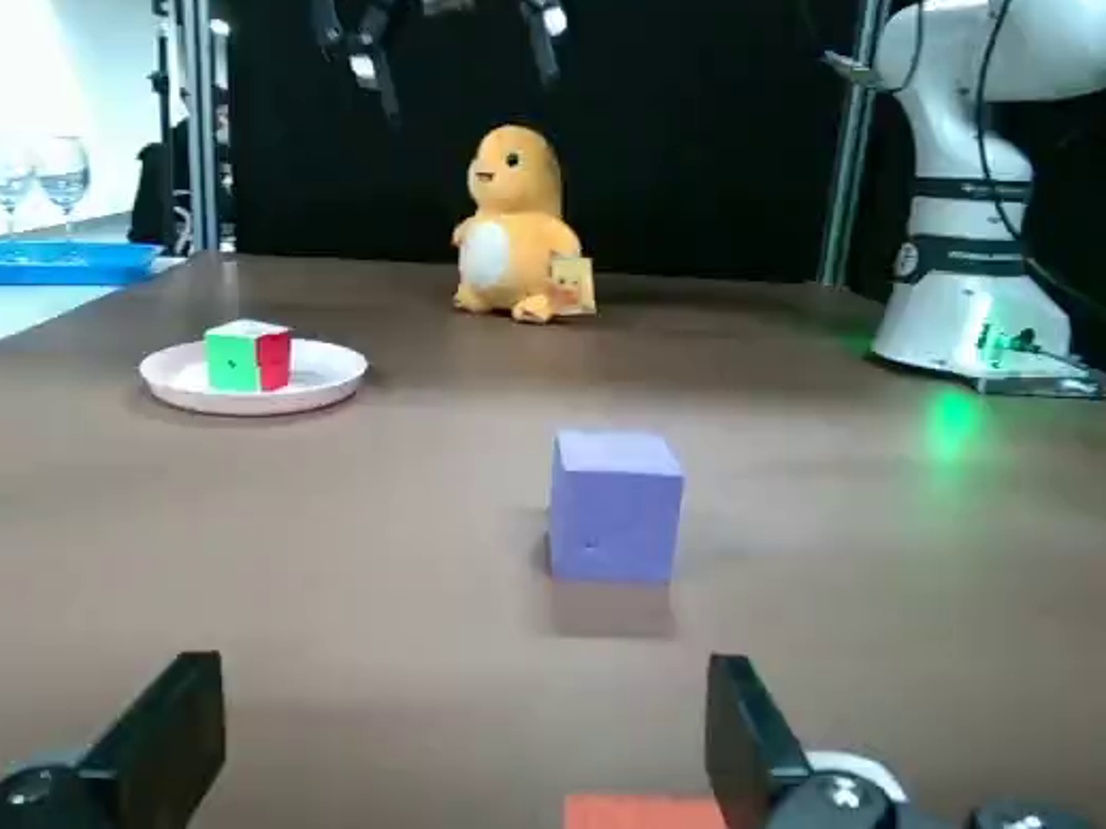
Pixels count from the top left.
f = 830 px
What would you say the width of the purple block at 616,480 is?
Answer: 62 millimeters.
